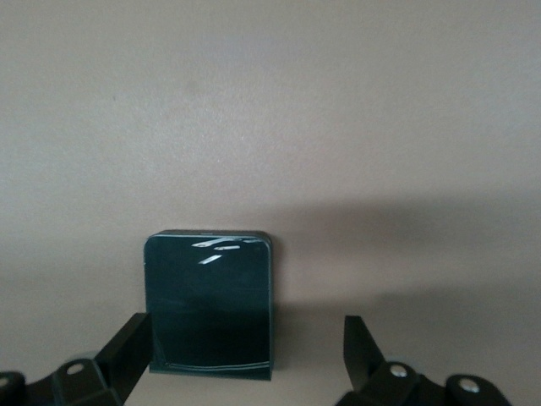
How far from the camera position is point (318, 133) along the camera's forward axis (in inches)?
7.22

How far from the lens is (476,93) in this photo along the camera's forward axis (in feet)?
0.57

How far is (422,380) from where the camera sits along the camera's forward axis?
106mm

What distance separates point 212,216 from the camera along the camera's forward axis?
0.19 meters

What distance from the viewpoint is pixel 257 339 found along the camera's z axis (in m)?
0.18

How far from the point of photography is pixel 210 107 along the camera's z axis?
0.619 ft

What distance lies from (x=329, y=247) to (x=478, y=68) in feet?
0.41

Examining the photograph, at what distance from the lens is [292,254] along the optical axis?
19.0 cm

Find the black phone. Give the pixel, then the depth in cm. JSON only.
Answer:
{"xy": [212, 305], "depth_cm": 18.5}

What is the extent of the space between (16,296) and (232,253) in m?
0.15

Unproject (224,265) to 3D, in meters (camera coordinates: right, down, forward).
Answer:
(-0.027, 0.034, 0.182)

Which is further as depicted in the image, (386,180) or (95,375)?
(386,180)

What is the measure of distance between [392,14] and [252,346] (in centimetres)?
19.7

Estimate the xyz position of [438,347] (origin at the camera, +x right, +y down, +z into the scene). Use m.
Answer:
(0.094, 0.081, 0.185)

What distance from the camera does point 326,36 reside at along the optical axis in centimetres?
17.9

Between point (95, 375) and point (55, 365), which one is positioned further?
point (55, 365)

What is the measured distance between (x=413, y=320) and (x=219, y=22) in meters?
0.20

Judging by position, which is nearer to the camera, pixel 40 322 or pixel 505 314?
pixel 505 314
